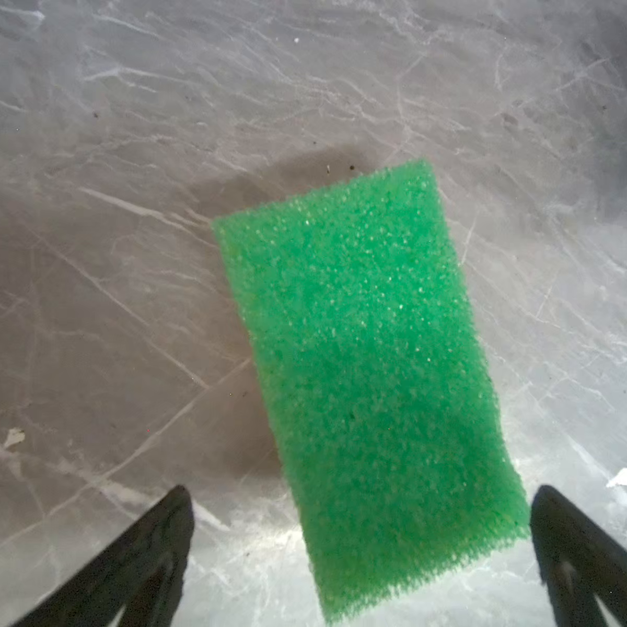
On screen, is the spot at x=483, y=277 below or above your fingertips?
above
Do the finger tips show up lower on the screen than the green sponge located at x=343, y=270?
yes
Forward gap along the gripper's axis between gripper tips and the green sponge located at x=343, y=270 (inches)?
1.5
